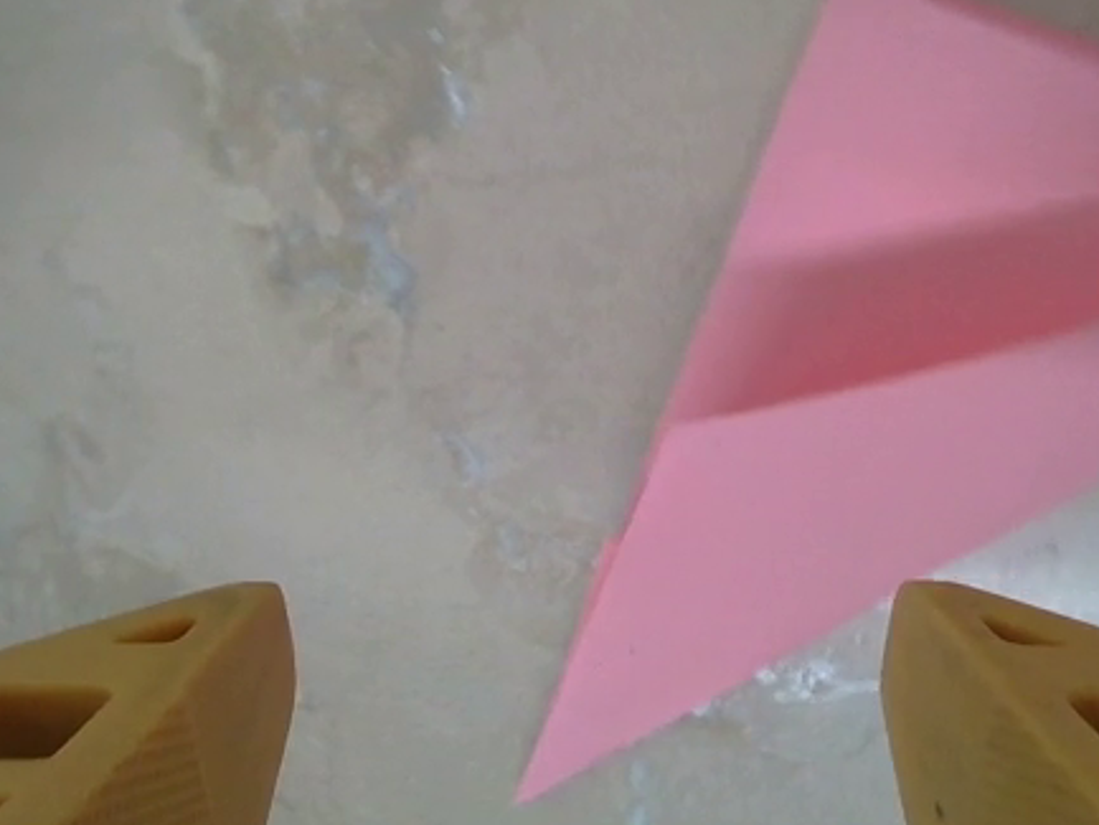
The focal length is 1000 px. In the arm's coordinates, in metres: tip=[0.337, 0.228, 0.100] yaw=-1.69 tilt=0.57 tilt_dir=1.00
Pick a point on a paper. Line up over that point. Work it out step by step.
Paper: pixel (1021, 255)
Where the gripper would land: (855, 370)
Offset right in the picture ≈ 0.024 m
Offset up in the picture ≈ 0.022 m
Picture right, in the arm's axes = (cos(yaw), sin(yaw)) = (cos(-1.69), sin(-1.69)) = (-0.119, -0.993)
Picture up, in the arm's axes = (-sin(yaw), cos(yaw)) = (0.993, -0.119)
Move = offset right × picture right + offset up × picture up = 0.024 × (-0.119, -0.993) + 0.022 × (0.993, -0.119) = (0.019, -0.026) m
Goal = tip + move = (0.337, 0.228) + (0.019, -0.026) = (0.356, 0.202) m
Length of the move = √(0.019² + (-0.026)²) = 0.032 m
Already lined up (within 0.02 m)? 0.032 ≥ 0.02, so no
